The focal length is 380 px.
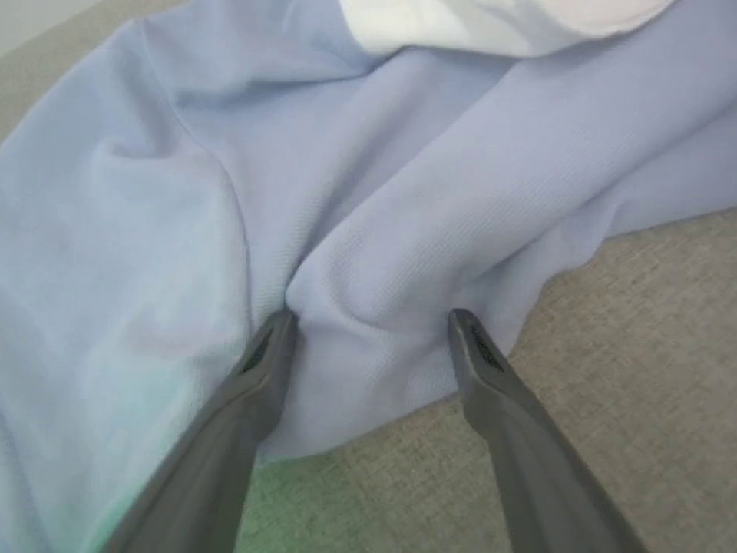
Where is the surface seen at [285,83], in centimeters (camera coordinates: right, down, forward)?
(-2.9, -6.7, 13.1)

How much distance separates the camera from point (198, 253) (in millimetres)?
118

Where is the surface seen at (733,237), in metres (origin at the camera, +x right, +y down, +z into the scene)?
(0.111, -0.012, 0.107)

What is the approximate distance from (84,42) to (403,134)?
0.215 metres

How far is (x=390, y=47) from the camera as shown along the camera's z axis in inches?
4.78

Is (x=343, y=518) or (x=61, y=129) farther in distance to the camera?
(x=61, y=129)

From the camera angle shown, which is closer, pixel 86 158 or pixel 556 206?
pixel 556 206

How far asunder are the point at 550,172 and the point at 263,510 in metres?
0.113

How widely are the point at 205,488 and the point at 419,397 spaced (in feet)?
0.177

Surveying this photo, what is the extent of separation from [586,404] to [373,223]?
0.074 meters

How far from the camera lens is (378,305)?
9.5cm

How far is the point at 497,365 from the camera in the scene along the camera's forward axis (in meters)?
0.081

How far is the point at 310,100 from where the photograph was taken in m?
0.131

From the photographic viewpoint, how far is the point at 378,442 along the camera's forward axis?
0.100 metres

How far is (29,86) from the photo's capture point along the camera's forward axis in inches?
8.09

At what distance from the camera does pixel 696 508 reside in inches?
3.56

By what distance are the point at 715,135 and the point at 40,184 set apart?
0.219 meters

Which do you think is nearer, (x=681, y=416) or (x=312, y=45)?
(x=681, y=416)

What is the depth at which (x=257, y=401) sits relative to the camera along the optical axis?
7.6 centimetres

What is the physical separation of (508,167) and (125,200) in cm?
12.3

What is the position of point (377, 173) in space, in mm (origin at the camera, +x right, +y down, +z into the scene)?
(3, -32, 118)
